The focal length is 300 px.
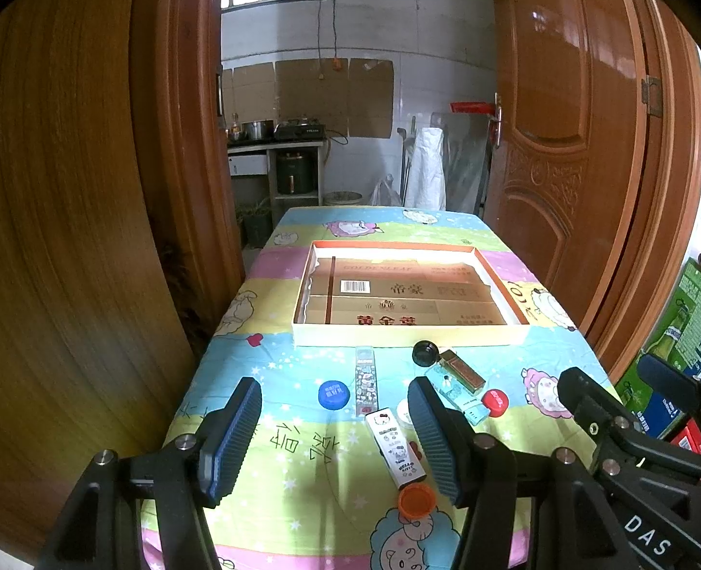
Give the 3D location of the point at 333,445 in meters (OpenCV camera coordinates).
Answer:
(-0.014, 0.139, 0.233)

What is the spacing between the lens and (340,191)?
2.277 meters

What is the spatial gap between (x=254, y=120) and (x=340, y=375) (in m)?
2.294

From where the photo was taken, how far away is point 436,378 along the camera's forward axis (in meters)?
0.291

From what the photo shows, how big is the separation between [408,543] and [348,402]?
0.488 feet

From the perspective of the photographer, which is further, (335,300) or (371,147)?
(371,147)

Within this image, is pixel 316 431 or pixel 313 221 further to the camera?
pixel 313 221

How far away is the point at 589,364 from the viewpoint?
12.09 inches

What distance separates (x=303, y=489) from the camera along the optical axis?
0.195 m

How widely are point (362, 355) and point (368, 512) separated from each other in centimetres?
16.1

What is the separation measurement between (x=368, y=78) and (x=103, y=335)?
2358 mm

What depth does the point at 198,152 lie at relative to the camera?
0.305m

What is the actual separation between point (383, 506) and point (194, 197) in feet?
1.236

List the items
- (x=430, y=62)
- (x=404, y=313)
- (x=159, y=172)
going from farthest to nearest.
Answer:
(x=430, y=62) > (x=404, y=313) > (x=159, y=172)

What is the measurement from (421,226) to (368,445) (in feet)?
1.809

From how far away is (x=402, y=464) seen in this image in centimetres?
21.1

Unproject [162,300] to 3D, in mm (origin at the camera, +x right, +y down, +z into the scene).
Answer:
(-189, 13, 258)

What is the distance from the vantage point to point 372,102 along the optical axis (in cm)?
196.6

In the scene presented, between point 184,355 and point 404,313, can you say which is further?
point 404,313

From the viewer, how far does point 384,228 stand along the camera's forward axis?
66.1 centimetres

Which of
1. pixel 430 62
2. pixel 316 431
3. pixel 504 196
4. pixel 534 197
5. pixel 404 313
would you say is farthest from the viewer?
pixel 430 62

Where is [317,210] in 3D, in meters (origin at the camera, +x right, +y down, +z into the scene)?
(-0.086, -0.199, 0.776)

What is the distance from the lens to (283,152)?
178.2 cm
